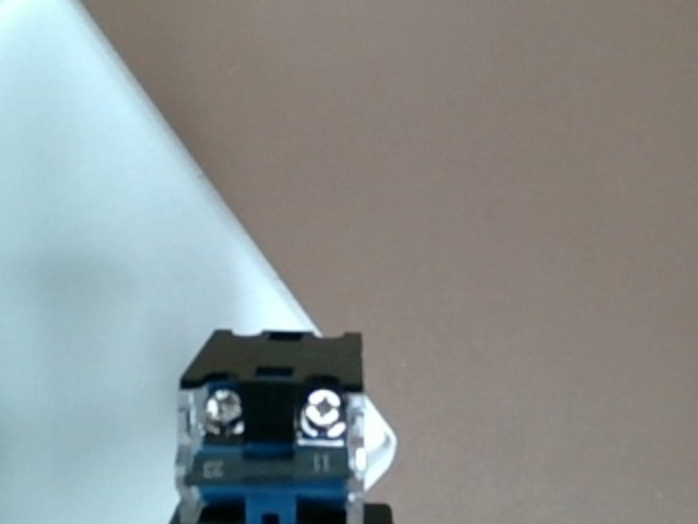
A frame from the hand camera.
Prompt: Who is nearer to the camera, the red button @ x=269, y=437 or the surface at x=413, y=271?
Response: Depth-wise, of the red button @ x=269, y=437 and the surface at x=413, y=271, the nearer is the red button @ x=269, y=437.

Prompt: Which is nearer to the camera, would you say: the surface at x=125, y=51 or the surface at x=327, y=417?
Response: In the comparison between the surface at x=125, y=51 and the surface at x=327, y=417, the closer to the camera is the surface at x=327, y=417.

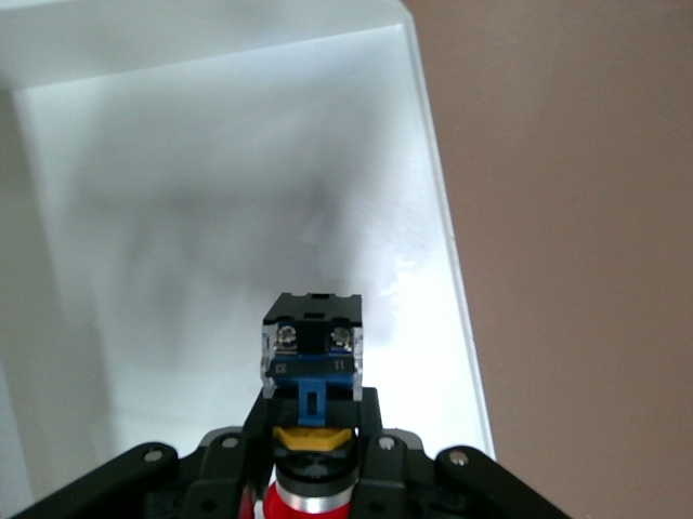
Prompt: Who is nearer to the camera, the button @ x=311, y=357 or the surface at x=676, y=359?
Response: Depth-wise, of the button @ x=311, y=357 and the surface at x=676, y=359, the nearer is the button @ x=311, y=357.

